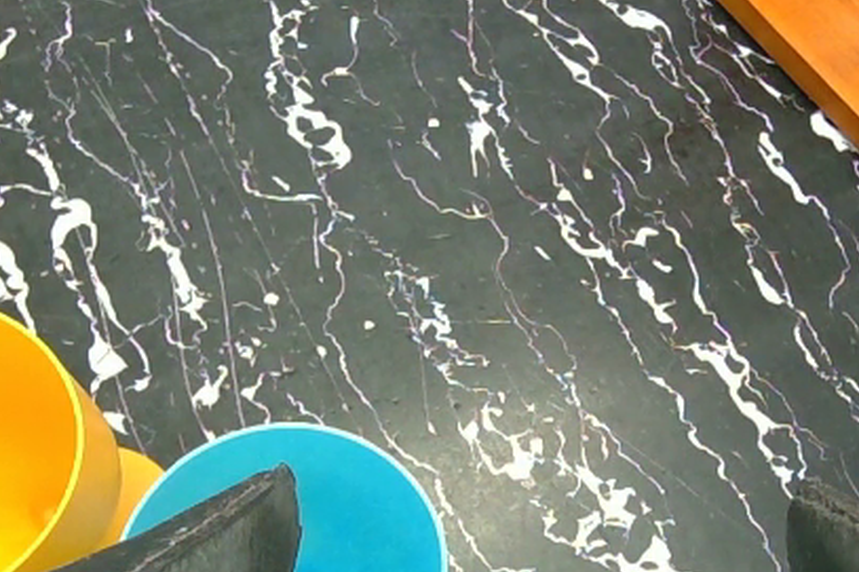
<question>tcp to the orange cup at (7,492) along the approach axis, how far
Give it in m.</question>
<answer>0.083 meters.</answer>
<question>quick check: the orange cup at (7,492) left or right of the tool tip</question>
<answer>Left.</answer>
